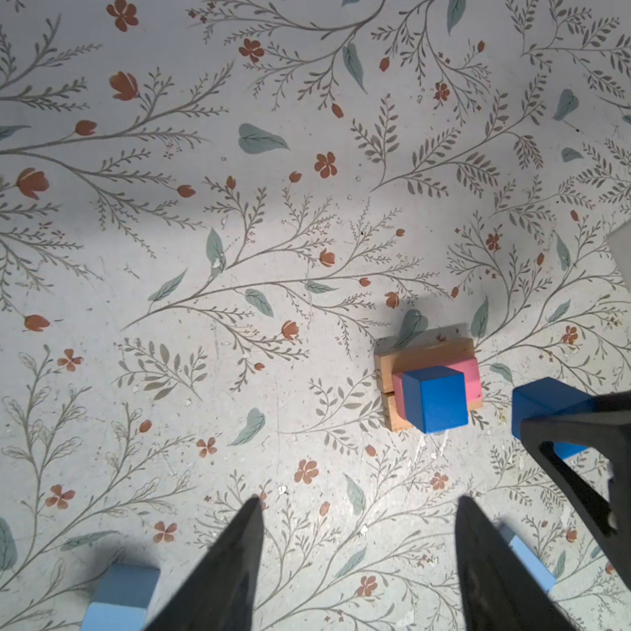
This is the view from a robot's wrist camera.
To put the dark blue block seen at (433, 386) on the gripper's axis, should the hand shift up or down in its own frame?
down
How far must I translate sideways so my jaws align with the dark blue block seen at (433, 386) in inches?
right by 1.8
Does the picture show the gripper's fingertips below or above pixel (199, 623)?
above
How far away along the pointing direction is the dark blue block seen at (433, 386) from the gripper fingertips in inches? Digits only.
4.2
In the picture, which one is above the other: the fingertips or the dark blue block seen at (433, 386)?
the dark blue block seen at (433, 386)
